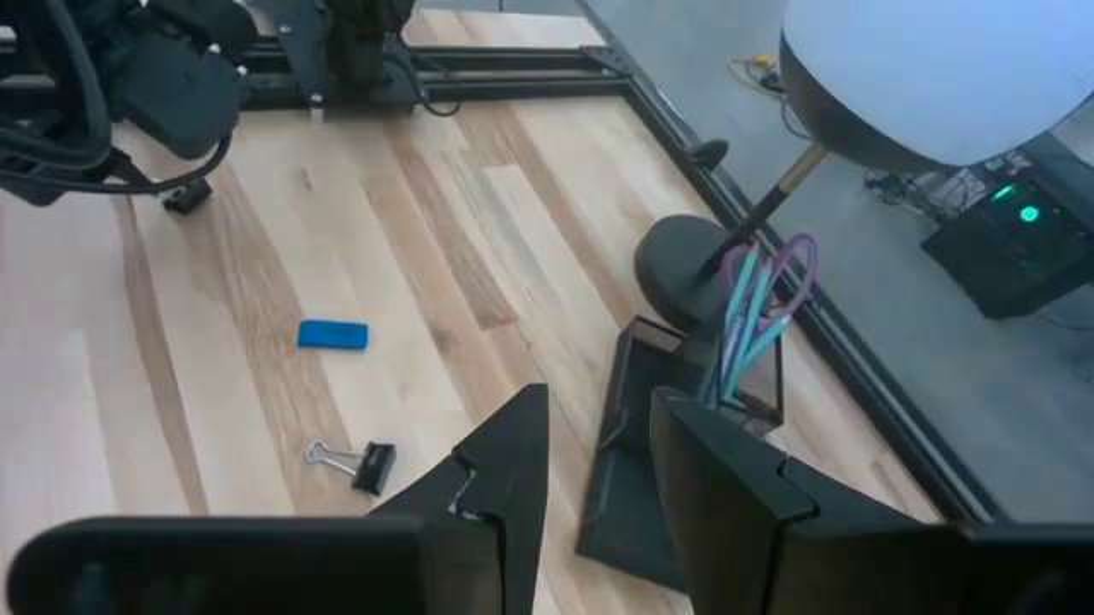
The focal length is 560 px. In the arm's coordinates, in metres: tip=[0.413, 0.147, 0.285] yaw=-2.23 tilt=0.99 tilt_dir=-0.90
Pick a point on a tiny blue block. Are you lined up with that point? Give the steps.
Tiny blue block: pixel (325, 333)
Spot straight below the gripper: (402, 594)
Offset right in the image ≈ -0.083 m
Offset up in the image ≈ 0.175 m
Image right, in the arm's axes = (cos(yaw), sin(yaw)) = (cos(-2.23), sin(-2.23)) = (-0.612, -0.790)
Image up, in the arm's axes = (-sin(yaw), cos(yaw)) = (0.790, -0.612)
Move = offset right · image right + offset up · image up = -0.083 · (-0.612, -0.790) + 0.175 · (0.790, -0.612) = (0.189, -0.042) m
Goal = tip + move = (0.413, 0.147) + (0.189, -0.042) = (0.602, 0.105) m
Distance to move = √(0.189² + (-0.042)²) = 0.194 m
Lined up (within 0.02 m)? 0.194 ≥ 0.02, so no
